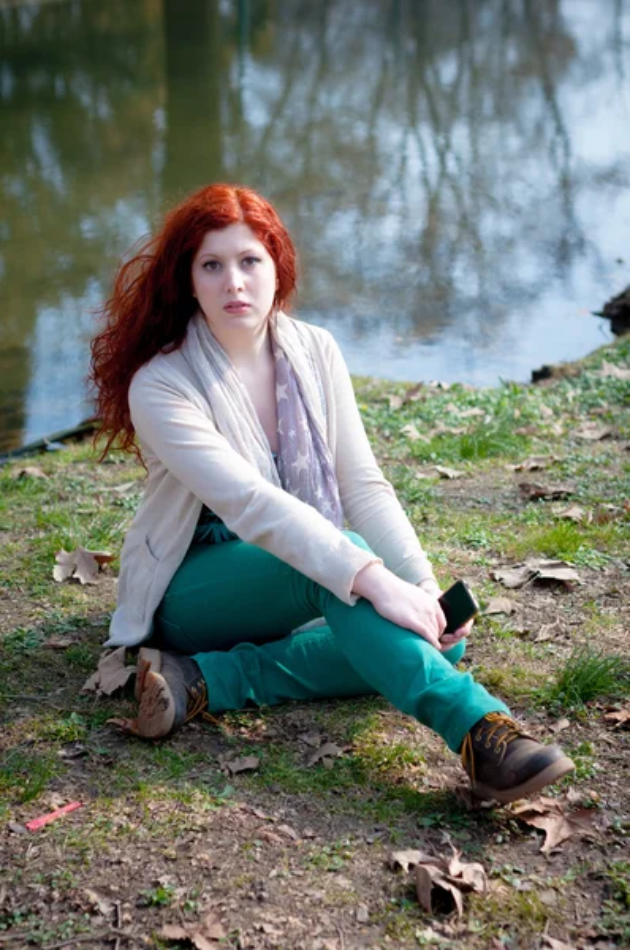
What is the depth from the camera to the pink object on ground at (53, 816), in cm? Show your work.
Edges: (26, 828), (81, 803)
Physical span across the line of sight ≈ 14.8 cm
Span in the image = √((81 − 26)² + (828 − 803)²) = 60 px
Focal length ≈ 1190 px
Depth = focal length × physical span ÷ span in the image = 1190 × 14.8 ÷ 60 = 293.5 cm
